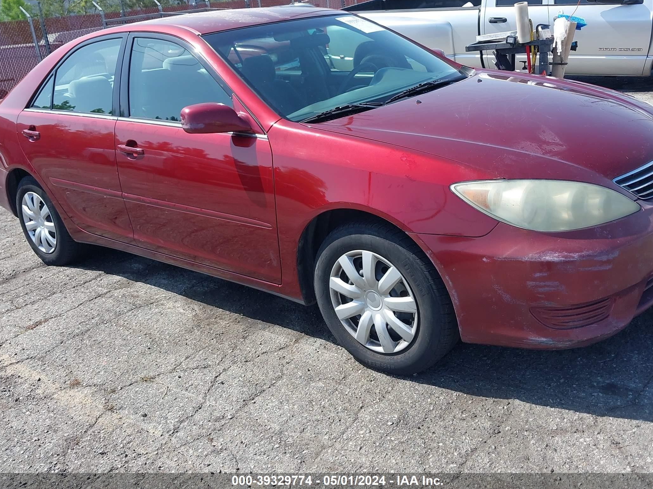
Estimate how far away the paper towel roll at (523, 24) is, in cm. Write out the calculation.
Endpoints: (521, 1), (524, 43)
Real span ≈ 34.8 cm
Apparent span = √((524 - 521)² + (43 - 1)²) = 42 px
Focal length ≈ 690 px
Distance = focal length × real span / apparent span = 690 × 34.8 / 42 = 571.7 cm
